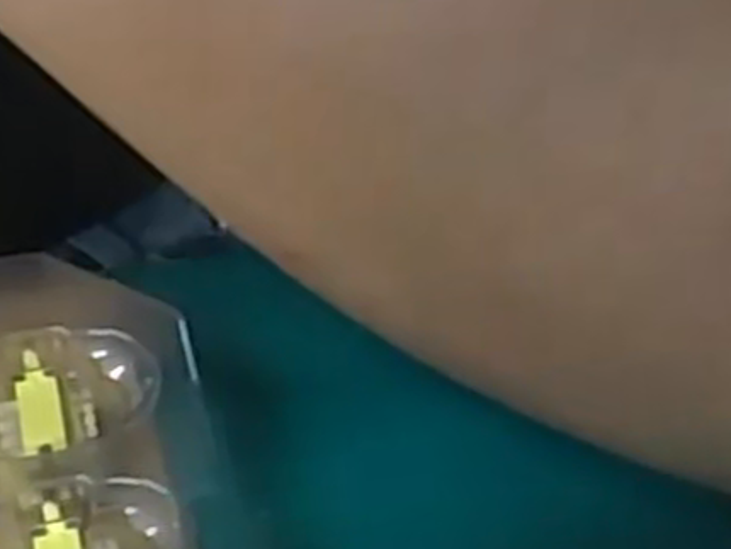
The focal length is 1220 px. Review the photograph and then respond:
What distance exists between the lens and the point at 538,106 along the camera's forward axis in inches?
5.47

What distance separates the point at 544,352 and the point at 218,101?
0.168ft

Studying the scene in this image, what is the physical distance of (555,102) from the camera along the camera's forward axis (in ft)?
0.454

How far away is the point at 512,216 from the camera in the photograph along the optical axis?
5.50 inches

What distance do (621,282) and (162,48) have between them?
60 mm

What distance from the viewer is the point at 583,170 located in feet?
0.452

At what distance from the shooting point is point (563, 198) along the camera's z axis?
5.45 inches

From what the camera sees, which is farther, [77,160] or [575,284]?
[77,160]

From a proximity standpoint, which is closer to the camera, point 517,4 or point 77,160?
point 517,4

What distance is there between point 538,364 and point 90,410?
7.5cm

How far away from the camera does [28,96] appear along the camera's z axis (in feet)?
1.472

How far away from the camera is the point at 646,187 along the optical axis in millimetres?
137

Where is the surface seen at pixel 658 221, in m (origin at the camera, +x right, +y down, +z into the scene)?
(0.033, -0.006, 0.140)

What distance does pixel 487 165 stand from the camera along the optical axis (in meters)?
0.139

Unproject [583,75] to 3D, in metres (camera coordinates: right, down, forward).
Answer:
(0.024, -0.022, 0.137)

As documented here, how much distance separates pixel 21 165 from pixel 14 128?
0.014m

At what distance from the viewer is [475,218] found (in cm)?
14.2

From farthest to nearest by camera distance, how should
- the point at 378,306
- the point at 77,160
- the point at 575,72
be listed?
the point at 77,160 → the point at 378,306 → the point at 575,72

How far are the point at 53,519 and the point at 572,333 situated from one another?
7.9 cm

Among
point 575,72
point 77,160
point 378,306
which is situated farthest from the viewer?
point 77,160

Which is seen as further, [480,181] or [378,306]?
[378,306]

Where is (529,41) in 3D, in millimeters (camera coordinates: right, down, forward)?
(18, -26, 139)
